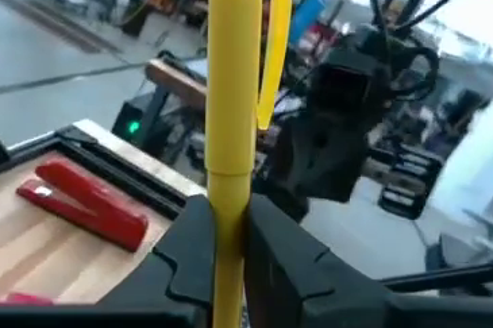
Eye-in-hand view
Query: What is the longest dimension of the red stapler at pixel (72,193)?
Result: 16.5cm
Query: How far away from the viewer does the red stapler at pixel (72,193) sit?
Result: 58.5cm
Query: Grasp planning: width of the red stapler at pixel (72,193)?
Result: 6.6cm
